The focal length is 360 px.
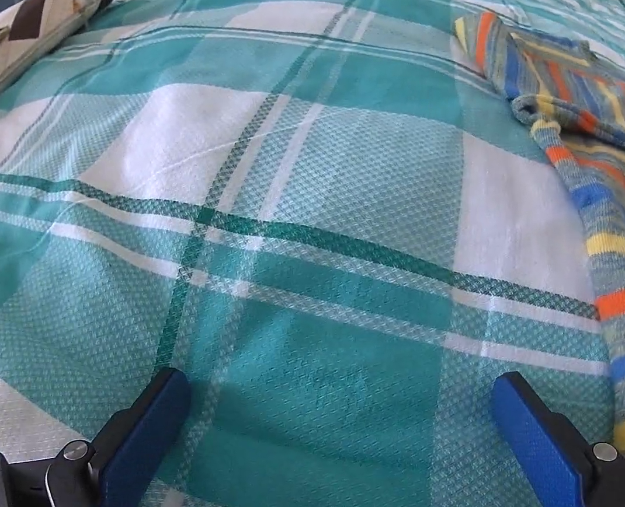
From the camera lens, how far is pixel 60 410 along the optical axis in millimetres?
80

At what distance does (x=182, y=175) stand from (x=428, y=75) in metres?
0.150

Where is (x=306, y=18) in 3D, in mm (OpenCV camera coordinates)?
(-8, -184, 240)

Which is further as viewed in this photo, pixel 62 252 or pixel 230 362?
pixel 62 252

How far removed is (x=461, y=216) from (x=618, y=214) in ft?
0.275

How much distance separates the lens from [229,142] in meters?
0.146

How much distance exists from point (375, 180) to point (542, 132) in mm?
105

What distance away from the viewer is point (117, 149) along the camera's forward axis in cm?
15.2

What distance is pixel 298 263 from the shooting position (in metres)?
0.114

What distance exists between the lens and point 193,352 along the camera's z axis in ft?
0.322

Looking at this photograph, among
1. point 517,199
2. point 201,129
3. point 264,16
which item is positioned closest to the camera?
point 517,199

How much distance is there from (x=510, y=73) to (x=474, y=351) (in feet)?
0.631

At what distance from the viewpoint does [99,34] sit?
0.290 metres

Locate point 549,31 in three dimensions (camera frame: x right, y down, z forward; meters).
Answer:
(0.259, -0.258, 0.284)

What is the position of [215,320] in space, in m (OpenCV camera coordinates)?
(-0.029, 0.019, 0.103)

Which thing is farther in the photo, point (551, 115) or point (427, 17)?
point (427, 17)

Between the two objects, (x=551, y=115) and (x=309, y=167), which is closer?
(x=309, y=167)

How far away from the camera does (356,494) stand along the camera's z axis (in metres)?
0.076

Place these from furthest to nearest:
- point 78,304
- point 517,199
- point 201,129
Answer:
point 201,129
point 517,199
point 78,304

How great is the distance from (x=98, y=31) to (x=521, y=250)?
1.461ft

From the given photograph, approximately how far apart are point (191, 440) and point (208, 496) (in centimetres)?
1.7

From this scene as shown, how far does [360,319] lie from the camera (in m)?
0.103

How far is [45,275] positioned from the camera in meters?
0.114
